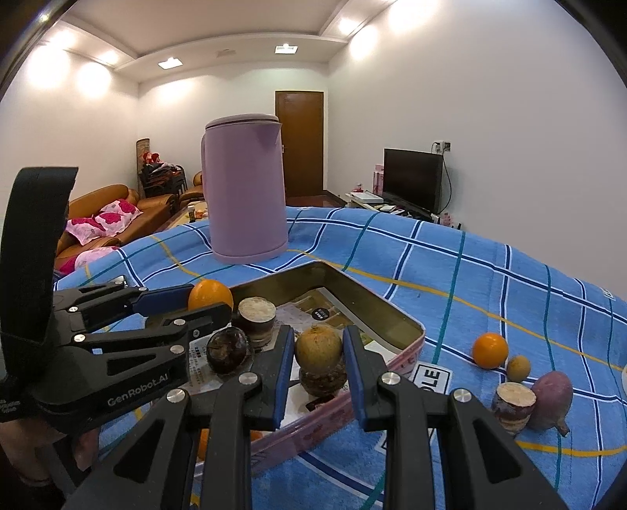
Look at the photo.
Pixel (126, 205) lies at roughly 2106 mm from the camera.
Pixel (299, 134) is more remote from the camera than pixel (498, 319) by 3610 mm.
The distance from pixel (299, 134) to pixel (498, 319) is 4421 mm.
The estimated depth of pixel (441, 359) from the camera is 195 mm.
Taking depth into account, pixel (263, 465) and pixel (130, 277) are 359 mm apart.
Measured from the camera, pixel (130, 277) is 313 mm away.
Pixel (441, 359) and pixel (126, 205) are 3148 mm apart.
